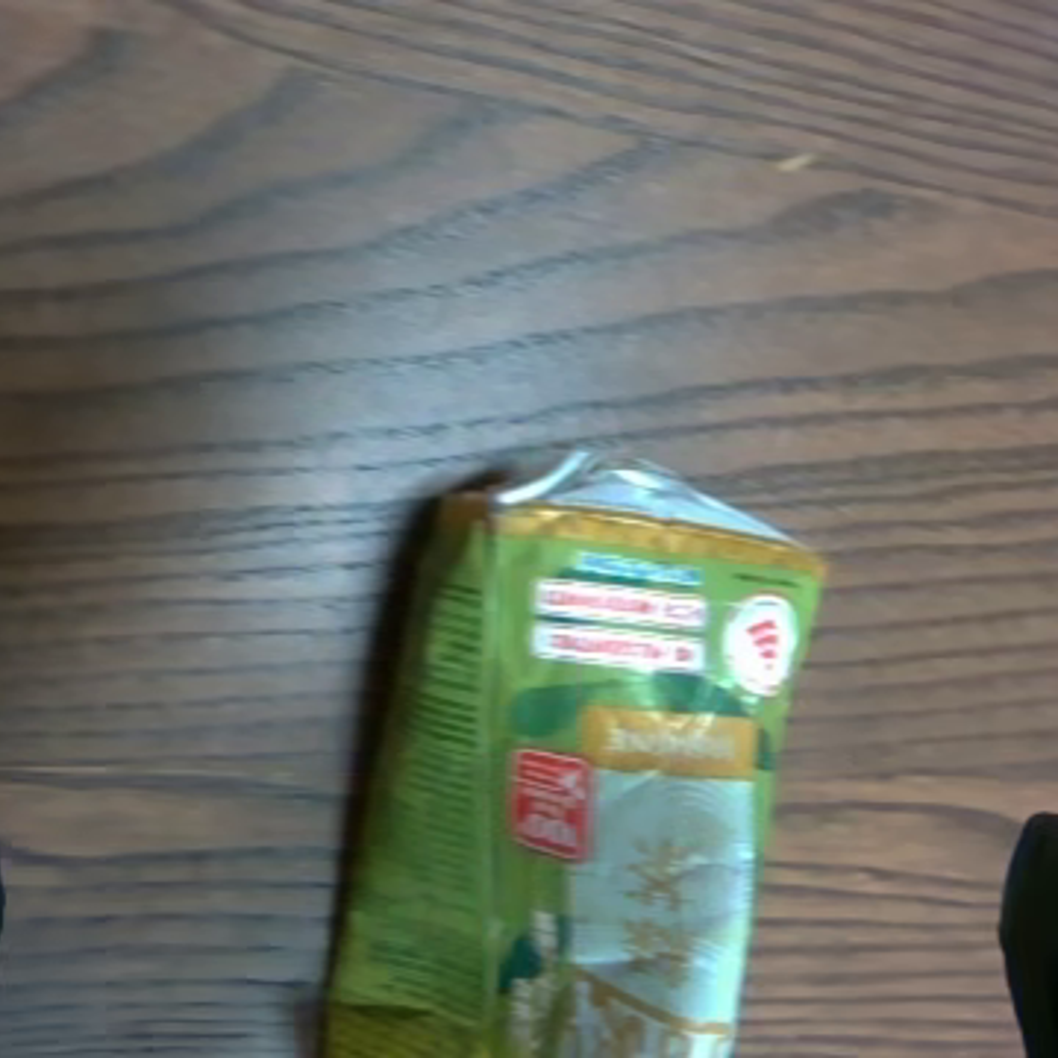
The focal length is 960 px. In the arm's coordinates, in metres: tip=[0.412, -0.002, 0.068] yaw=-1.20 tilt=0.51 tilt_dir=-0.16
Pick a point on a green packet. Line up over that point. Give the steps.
Green packet: at (545, 930)
Going straight down, the gripper lands at: (384, 739)
Offset right in the picture ≈ 0.022 m
Offset up in the picture ≈ -0.024 m
Picture right, in the arm's axes = (cos(yaw), sin(yaw)) = (cos(-1.20), sin(-1.20)) = (0.362, -0.932)
Picture up, in the arm's axes = (-sin(yaw), cos(yaw)) = (0.932, 0.362)
Move = offset right · picture right + offset up · picture up = 0.022 · (0.362, -0.932) + (-0.024) · (0.932, 0.362) = (-0.014, -0.029) m
Goal = tip + move = (0.412, -0.002) + (-0.014, -0.029) = (0.398, -0.031) m
Distance to move = √((-0.014)² + (-0.029)²) = 0.032 m
Already lined up (within 0.02 m)? 0.032 ≥ 0.02, so no
